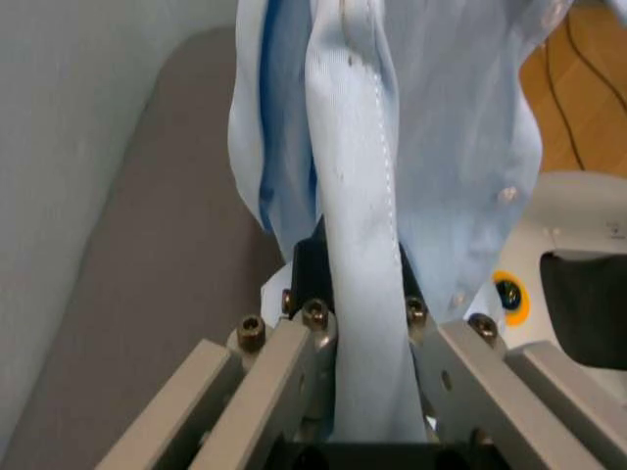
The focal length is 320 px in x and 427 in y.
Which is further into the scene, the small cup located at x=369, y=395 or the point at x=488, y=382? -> no small cup in view
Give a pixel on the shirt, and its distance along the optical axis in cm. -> x=353, y=147, 10.2 centimetres
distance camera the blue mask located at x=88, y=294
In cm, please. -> blue mask not visible
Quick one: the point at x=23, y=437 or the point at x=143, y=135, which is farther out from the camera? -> point at x=143, y=135
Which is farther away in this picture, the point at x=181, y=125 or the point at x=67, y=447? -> point at x=181, y=125
